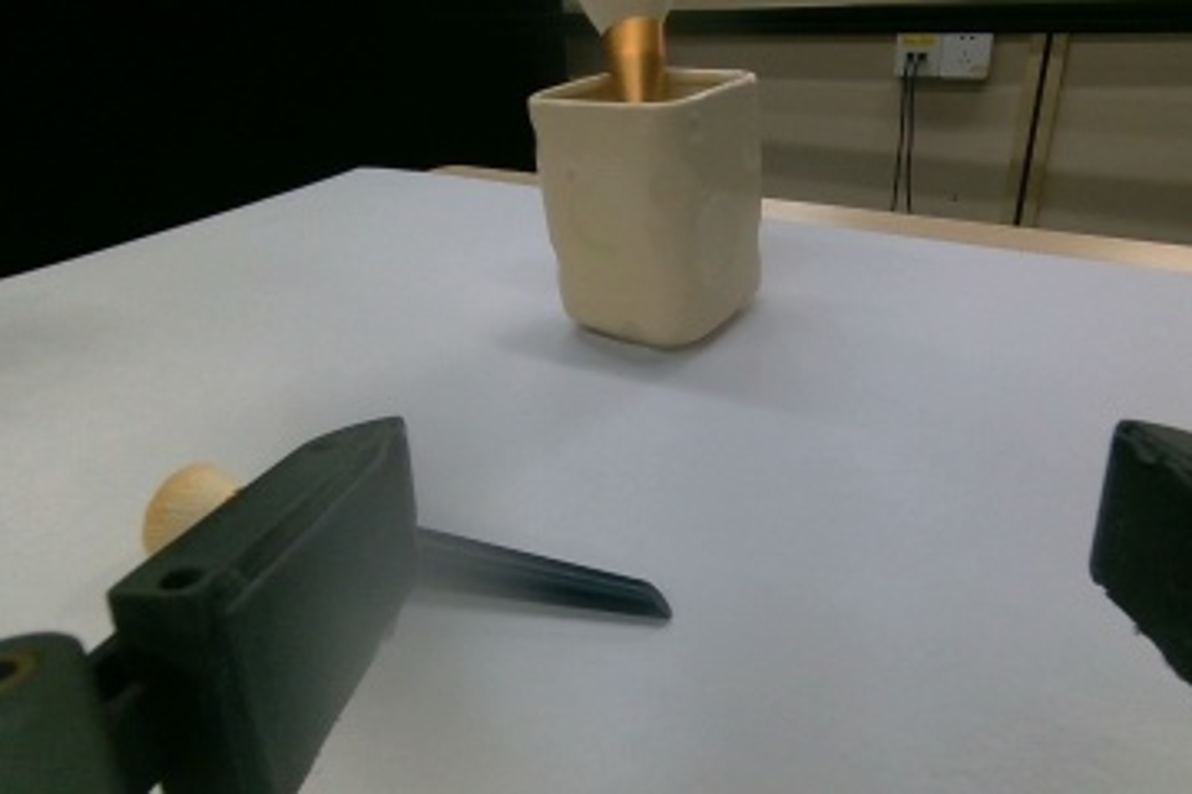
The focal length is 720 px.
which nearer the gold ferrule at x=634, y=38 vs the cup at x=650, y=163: cup
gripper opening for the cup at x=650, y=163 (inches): 3.7
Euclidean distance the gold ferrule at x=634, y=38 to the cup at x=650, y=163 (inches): 3.3
